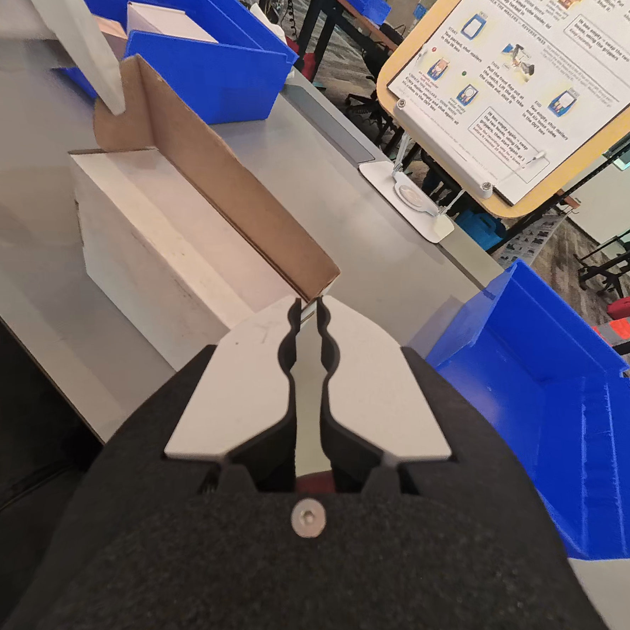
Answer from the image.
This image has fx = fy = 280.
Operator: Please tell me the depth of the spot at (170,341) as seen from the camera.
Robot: Approximately 197 millimetres
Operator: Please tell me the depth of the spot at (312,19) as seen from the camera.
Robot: Approximately 997 millimetres
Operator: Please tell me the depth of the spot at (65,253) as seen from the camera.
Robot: Approximately 229 millimetres
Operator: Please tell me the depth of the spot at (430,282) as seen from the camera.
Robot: Approximately 485 millimetres
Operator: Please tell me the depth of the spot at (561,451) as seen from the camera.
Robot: Approximately 348 millimetres
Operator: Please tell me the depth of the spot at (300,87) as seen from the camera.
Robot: Approximately 682 millimetres
